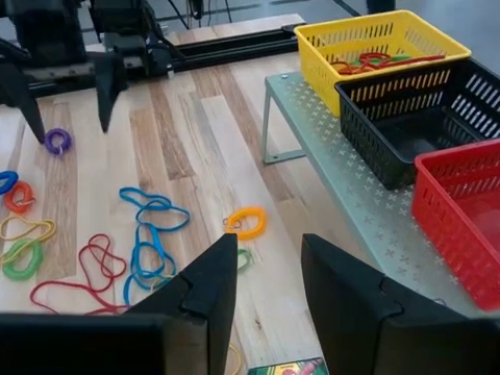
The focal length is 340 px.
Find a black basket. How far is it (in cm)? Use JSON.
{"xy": [428, 108], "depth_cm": 36.7}
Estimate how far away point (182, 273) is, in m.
0.077
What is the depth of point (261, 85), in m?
0.657
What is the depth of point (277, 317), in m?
0.367
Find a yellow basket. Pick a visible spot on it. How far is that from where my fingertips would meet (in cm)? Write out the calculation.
Where the fingertips would meet: pixel (271, 248), depth ≈ 10.9 cm
Yellow basket: pixel (394, 32), depth ≈ 41.6 cm
Ahead = object depth − fingertip depth = 41.6 − 10.9 = 30.7 cm
Right of the fingertips ≈ 18.2 cm
Down from the fingertips ≈ -21.4 cm
Straight-line distance = √(ahead² + right² + down²) = √(30.7² + 18.2² + (-21.4)²) = 41.6 cm
